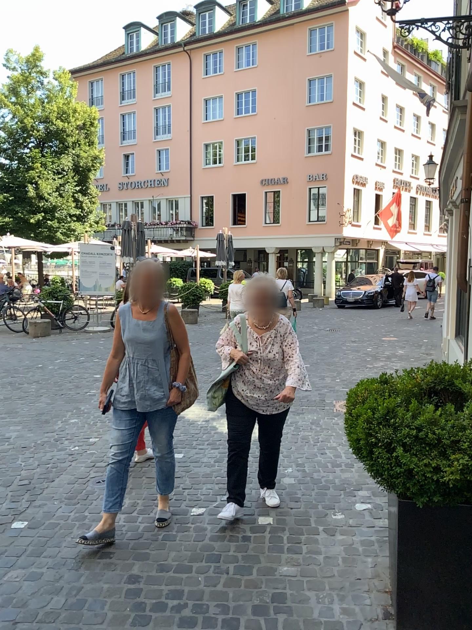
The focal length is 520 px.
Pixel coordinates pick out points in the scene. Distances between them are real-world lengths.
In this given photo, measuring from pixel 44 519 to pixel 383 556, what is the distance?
2098 mm

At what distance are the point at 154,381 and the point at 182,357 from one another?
23 cm

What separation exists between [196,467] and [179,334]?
56.8 inches

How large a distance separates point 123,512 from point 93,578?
28.0 inches

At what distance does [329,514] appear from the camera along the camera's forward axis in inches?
131

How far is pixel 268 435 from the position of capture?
11.2 feet

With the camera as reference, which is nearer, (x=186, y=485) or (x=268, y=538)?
(x=268, y=538)

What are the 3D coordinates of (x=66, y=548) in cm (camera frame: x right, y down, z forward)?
(-98, 135, 299)

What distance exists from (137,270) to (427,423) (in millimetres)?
1790

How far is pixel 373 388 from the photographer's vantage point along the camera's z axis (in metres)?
2.39

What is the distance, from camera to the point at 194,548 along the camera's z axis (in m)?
2.95

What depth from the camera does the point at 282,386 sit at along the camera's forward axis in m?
3.36

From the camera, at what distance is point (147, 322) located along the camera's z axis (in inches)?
122

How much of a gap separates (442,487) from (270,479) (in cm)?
154

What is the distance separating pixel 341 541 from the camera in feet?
9.84

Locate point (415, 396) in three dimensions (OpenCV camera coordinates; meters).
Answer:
(0.77, 0.36, 2.25)

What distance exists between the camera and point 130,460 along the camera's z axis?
10.7ft

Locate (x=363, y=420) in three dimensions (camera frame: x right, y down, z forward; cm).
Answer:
(56, 48, 231)

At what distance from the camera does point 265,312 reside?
3338mm
